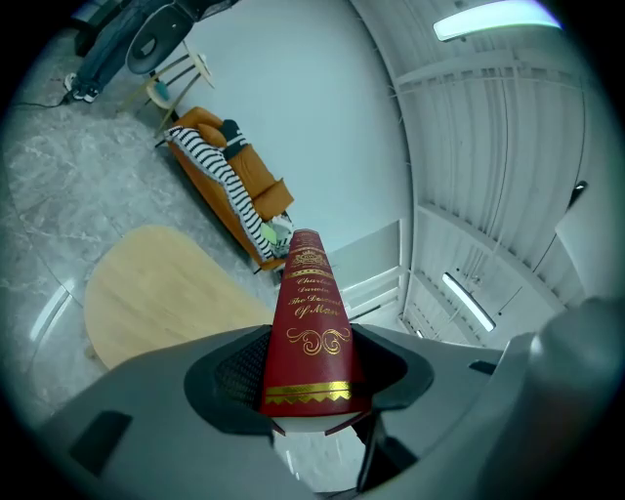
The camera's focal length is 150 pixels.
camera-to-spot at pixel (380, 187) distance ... 2.1 m
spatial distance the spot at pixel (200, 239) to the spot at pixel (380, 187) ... 2.4 m
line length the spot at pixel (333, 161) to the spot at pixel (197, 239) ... 1.8 m
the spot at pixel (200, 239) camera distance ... 1.1 m
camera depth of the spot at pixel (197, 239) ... 1.0 m
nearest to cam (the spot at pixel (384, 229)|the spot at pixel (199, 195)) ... the spot at pixel (199, 195)
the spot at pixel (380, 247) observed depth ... 2.8 m
